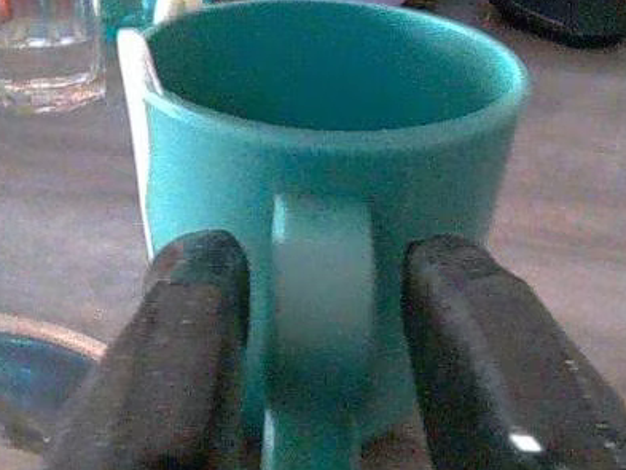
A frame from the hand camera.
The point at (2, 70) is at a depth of 13 in.
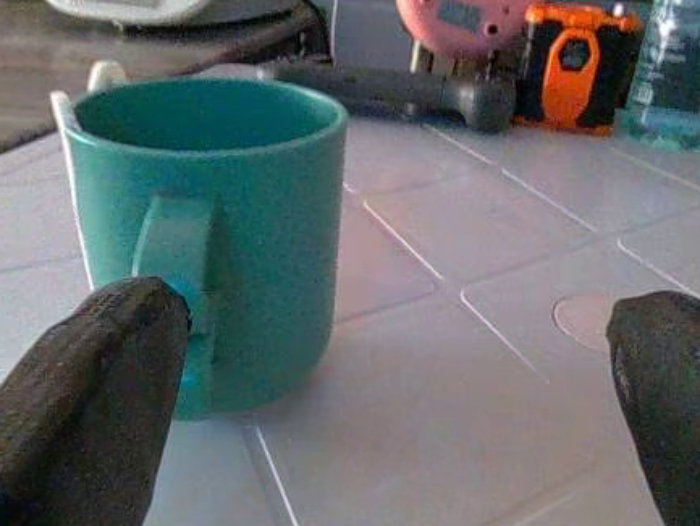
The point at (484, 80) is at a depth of 19 in.
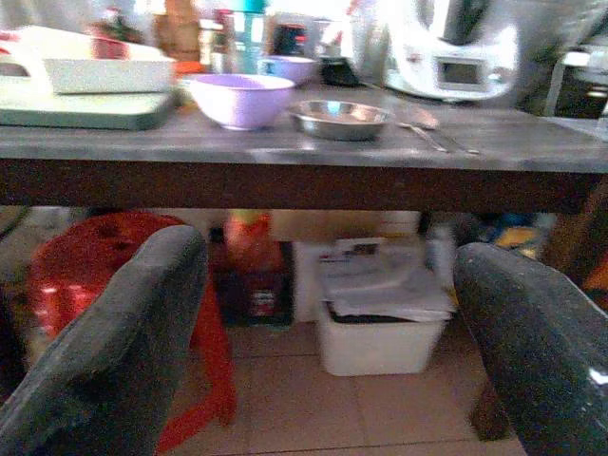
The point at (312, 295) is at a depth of 46 in.
